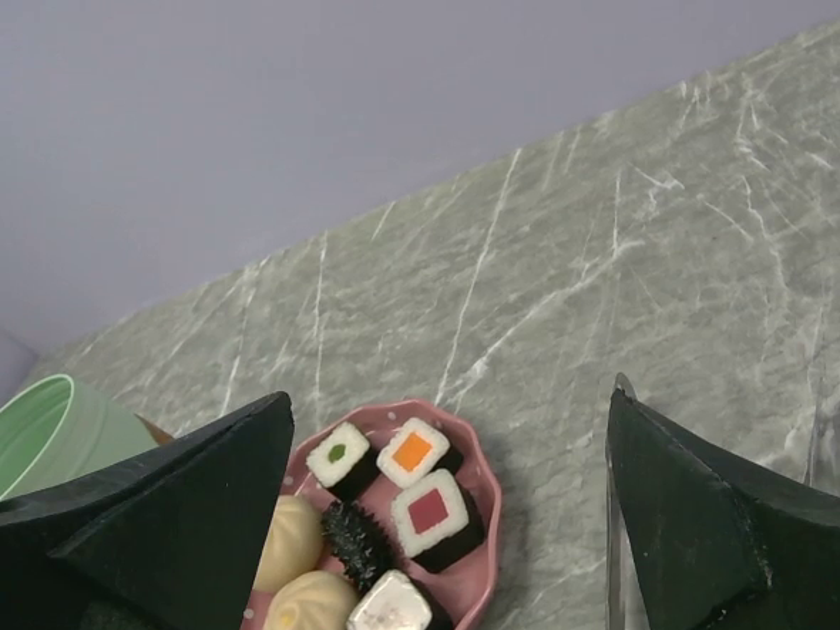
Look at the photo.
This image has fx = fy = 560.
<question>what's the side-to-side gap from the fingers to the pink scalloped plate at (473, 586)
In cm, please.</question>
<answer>Right by 0.9 centimetres</answer>
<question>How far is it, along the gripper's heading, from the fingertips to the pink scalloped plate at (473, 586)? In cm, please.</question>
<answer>0.6 centimetres</answer>
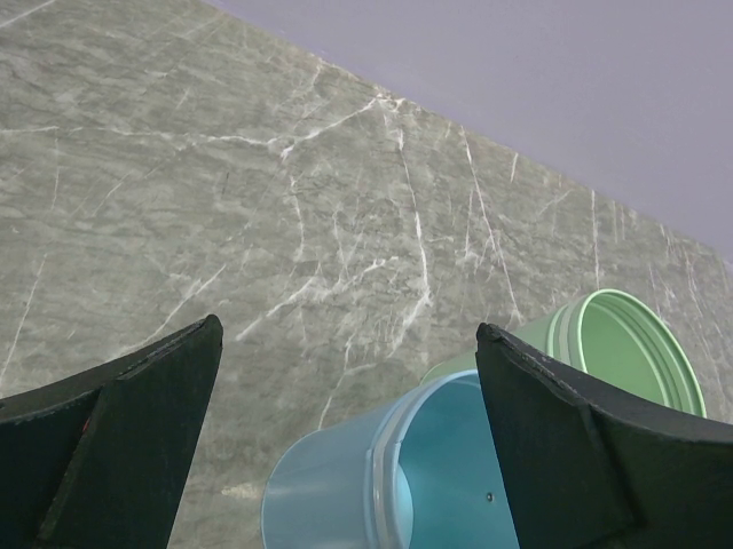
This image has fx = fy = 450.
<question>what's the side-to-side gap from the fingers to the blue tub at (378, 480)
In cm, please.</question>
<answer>Right by 1.1 centimetres</answer>
